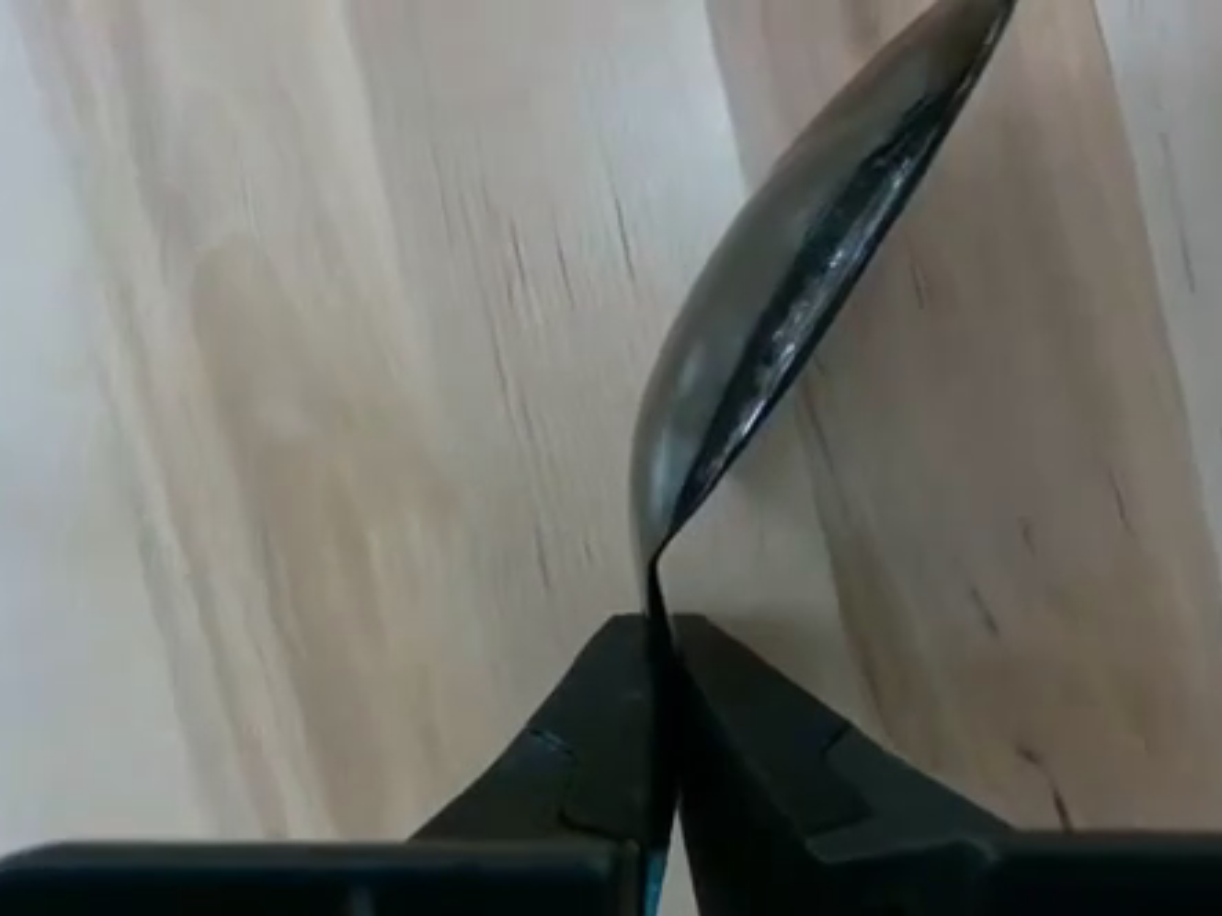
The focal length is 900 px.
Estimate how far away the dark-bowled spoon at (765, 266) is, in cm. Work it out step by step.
True size ≈ 1.4 cm
Endpoints: (723, 240), (838, 311)
Size in pixels = √((838 − 723)² + (311 − 240)²) = 135 px
Depth = focal length × true size ÷ size in pixels = 900 × 1.4 ÷ 135 = 9.3 cm
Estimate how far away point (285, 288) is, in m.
0.116
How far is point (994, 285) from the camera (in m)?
0.107
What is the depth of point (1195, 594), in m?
0.107
